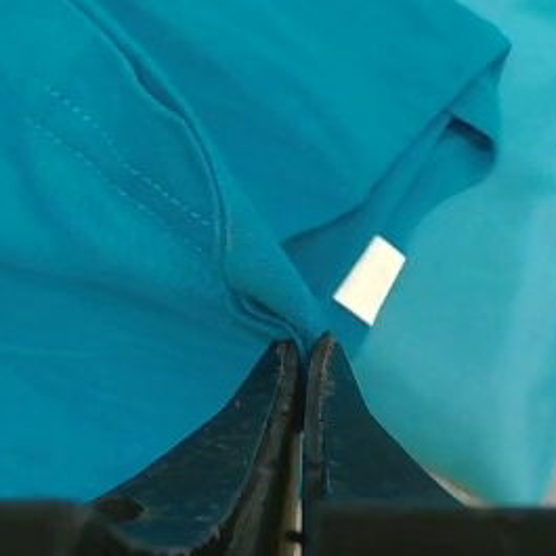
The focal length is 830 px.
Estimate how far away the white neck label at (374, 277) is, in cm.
27.0
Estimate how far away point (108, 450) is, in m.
0.24
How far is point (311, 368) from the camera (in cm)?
12.9
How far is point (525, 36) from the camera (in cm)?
31.0
